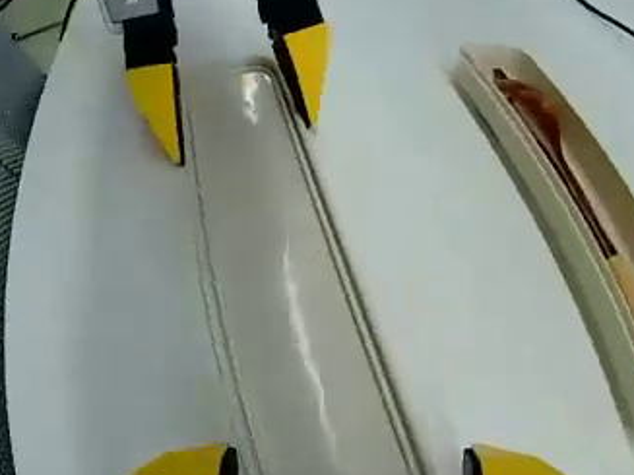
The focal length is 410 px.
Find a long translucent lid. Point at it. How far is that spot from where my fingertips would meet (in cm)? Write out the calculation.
Where the fingertips would meet: at (374, 437), depth ≈ 12.8 cm
Long translucent lid: at (291, 340), depth ≈ 14.3 cm
Ahead = object depth - fingertip depth = 14.3 - 12.8 = 1.5 cm
Right of the fingertips ≈ -2.9 cm
Down from the fingertips ≈ -3.0 cm
Total distance = √(ahead² + right² + down²) = √(1.5² + (-2.9)² + (-3.0)²) = 4.4 cm
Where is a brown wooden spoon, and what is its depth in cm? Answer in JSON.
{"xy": [538, 117], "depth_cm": 19.9}
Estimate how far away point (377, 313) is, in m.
0.152
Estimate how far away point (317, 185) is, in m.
0.176
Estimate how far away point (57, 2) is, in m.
1.614
